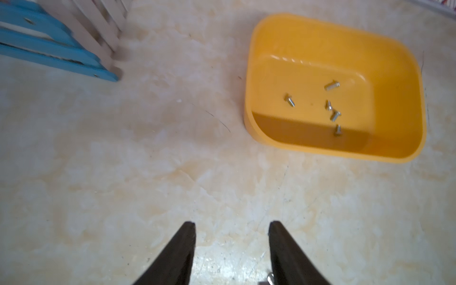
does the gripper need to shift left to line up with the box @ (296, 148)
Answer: no
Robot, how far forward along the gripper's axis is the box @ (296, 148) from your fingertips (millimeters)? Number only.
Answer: 95
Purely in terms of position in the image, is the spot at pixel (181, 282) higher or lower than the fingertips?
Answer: lower
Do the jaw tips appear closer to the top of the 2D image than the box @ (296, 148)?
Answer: no
